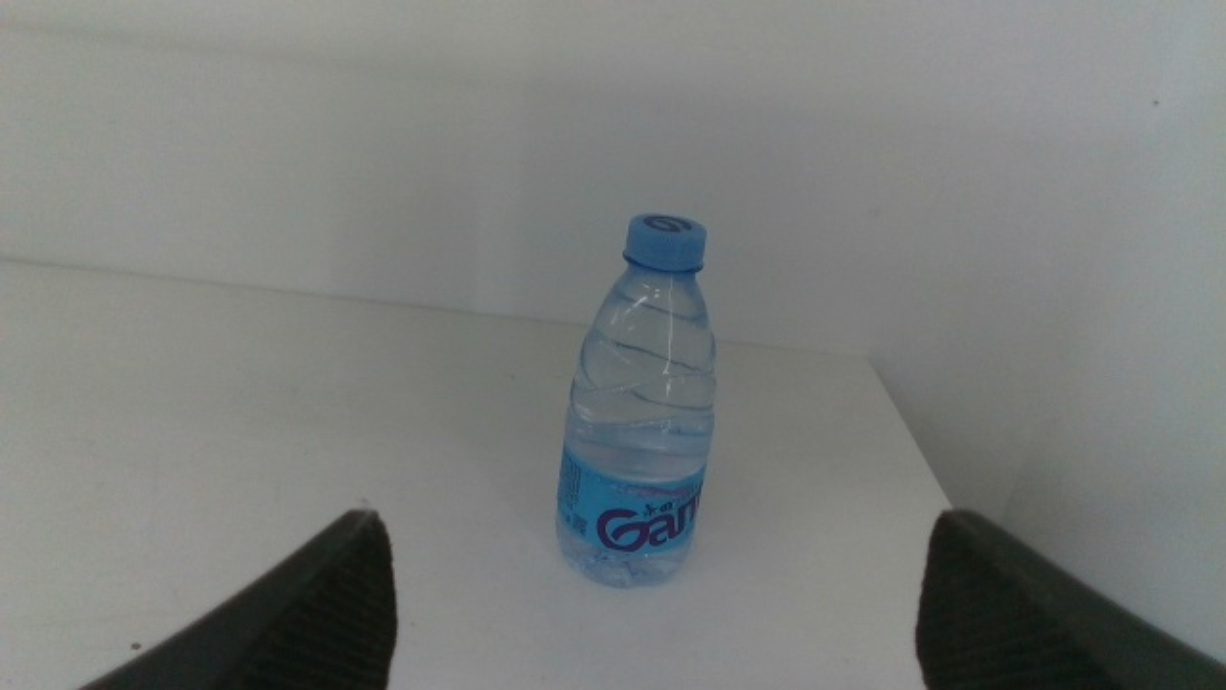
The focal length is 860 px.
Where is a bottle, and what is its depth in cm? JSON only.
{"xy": [640, 414], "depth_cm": 35.3}
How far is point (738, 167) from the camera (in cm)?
59.4
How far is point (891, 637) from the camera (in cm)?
38.7
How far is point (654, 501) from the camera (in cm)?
36.5
